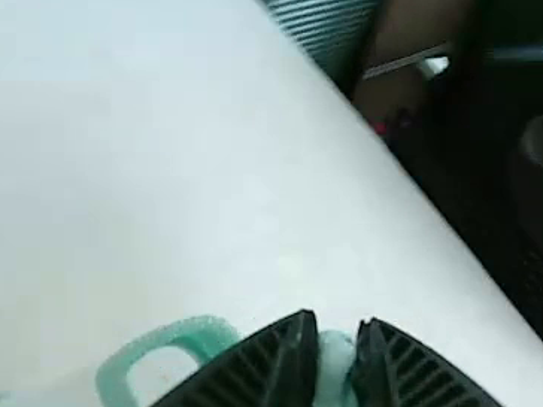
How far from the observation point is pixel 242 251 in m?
0.459

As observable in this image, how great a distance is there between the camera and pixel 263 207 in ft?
1.592

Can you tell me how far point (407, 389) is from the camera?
111 millimetres

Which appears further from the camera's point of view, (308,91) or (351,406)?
(308,91)

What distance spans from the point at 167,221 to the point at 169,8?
20.5 centimetres

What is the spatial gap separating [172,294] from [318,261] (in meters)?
0.106

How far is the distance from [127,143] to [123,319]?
0.131 meters

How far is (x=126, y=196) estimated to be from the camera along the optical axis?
0.456 m

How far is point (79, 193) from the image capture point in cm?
44.7

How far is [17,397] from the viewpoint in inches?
14.41

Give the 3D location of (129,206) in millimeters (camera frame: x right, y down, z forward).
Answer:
(-91, 2, 453)

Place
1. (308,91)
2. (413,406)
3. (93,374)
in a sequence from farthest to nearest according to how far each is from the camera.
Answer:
1. (308,91)
2. (93,374)
3. (413,406)

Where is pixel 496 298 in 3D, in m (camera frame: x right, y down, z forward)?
(0.174, 0.074, 0.505)

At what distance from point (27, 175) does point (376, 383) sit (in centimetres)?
36.3

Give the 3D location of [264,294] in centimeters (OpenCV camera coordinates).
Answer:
(-0.4, 6.0, 44.6)

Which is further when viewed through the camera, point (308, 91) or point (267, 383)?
point (308, 91)

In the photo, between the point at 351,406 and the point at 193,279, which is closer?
the point at 351,406

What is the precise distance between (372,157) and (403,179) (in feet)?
0.104

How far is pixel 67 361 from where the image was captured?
0.385 meters

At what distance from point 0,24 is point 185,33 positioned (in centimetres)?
13.1

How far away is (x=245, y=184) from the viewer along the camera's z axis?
492mm

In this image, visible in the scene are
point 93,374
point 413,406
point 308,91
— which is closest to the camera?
point 413,406

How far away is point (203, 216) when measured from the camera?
18.34 inches
